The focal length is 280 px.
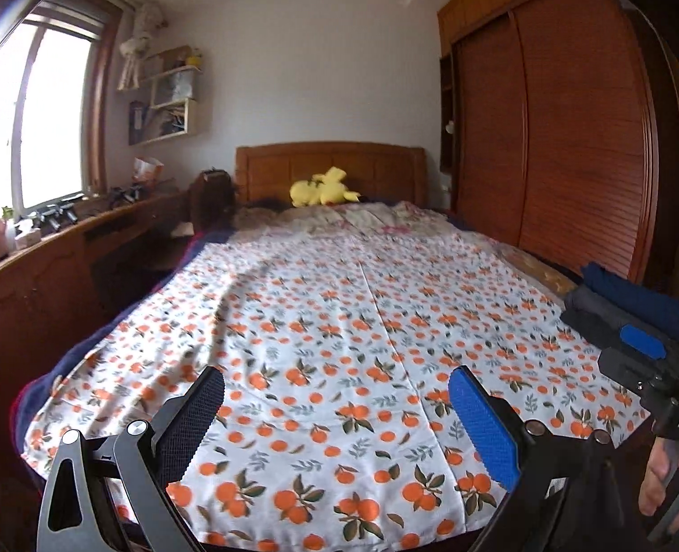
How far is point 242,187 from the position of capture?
194.8 centimetres

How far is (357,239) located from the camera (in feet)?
4.145

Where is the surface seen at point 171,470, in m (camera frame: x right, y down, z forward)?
(-0.052, 0.059, 0.057)

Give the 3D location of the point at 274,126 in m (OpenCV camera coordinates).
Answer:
(-0.503, -1.192, 1.914)

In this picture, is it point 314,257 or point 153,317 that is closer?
point 153,317

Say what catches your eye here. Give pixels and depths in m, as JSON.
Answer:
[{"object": "orange-print sheet", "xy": [338, 330], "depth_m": 0.589}]

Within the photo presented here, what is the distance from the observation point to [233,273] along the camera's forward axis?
876 millimetres

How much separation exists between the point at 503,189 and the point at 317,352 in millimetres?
1356

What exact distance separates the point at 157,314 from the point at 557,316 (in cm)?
107.5

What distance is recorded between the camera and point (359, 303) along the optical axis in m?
0.704

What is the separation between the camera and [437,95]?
1915 mm

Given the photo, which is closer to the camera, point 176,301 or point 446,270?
point 176,301

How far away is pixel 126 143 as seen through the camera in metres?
1.504

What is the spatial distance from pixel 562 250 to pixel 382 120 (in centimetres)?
169.9

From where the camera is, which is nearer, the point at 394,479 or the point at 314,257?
the point at 394,479

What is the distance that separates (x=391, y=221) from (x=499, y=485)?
1.565 metres

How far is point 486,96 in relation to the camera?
123.7cm

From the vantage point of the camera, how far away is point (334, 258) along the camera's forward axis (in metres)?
1.043
